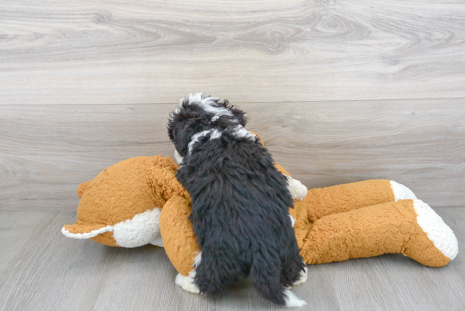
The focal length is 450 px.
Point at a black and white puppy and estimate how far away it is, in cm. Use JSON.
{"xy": [236, 203], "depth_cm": 59.9}
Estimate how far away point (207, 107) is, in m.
0.657
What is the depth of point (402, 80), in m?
0.792
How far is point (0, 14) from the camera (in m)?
0.788
